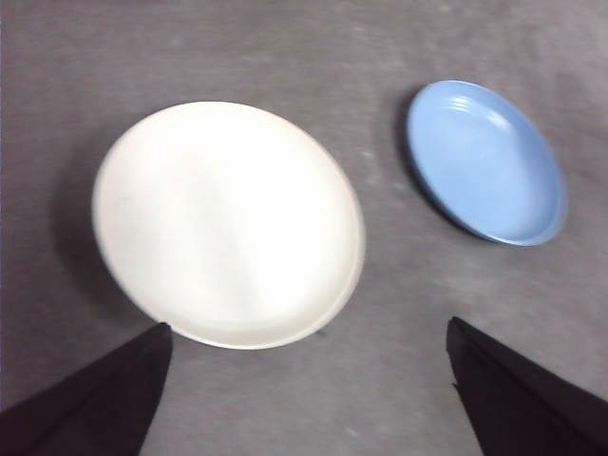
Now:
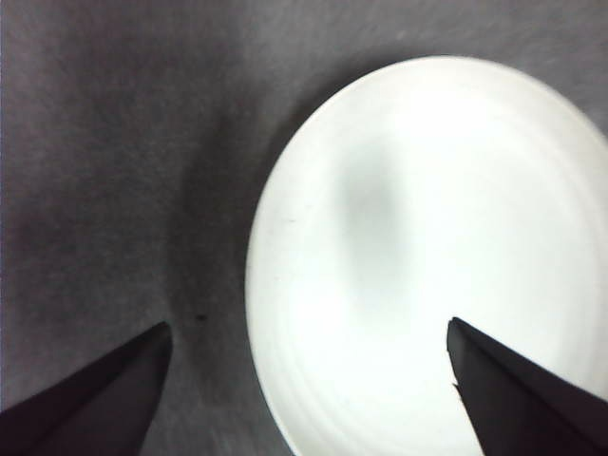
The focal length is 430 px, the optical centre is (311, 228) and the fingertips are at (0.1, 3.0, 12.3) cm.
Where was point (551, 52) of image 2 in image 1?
[282, 99]
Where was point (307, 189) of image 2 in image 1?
[134, 178]
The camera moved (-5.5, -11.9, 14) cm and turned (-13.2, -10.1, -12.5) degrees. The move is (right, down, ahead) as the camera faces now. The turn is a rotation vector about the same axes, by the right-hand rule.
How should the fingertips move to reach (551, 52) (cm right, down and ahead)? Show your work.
In image 1: (282, 99)
Lens distortion: small
Corrected for the turn = (282, 99) rotated by (13.2, 10.1, 12.5) degrees = (403, -16)
Disparity in x = 403 - 551 = -148 px
Pixels from centre = 403 - 311 = 92 px
Depth = (focal length * move right - pixels from centre * move ahead) / disparity = (430 * (-5.5) - 92 * 14) / (-148) = (-2365 - 1288) / (-148) = -3653 / (-148) = 24.7 cm
Right of the camera = (x - centre x) * depth / focal length = (551 - 311) * 24.7 / 430 = 13.8 cm
Down from the camera = (y - centre y) * depth / focal length = (52 - 228) * 24.7 / 430 = -10.1 cm
Offset = (right, down, depth) - fingertips = (13.8, -10.1, 24.7) - (0.1, 3.0, 12.3) = (13.7, -13.1, 12.4) cm
Between the fingers? no
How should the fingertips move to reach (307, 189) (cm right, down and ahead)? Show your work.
In image 1: (134, 178)
Lens distortion: small
Corrected for the turn = (134, 178) rotated by (13.2, 10.1, 12.5) degrees = (235, 49)
Disparity in y = 49 - 189 = -140 px
Pixels from centre = 49 - 228 = -179 px
Depth = (focal length * move down - pixels from centre * move ahead) / disparity = (430 * (-11.9) - (-179) * 14) / (-140) = (-5117 - (-2506)) / (-140) = -2611 / (-140) = 18.6 cm
Right of the camera = (x - centre x) * depth / focal length = (307 - 311) * 18.6 / 430 = -0.2 cm
Down from the camera = (y - centre y) * depth / focal length = (189 - 228) * 18.6 / 430 = -1.7 cm
Offset = (right, down, depth) - fingertips = (-0.2, -1.7, 18.6) - (0.1, 3.0, 12.3) = (-0.3, -4.7, 6.3) cm
Between the fingers? no
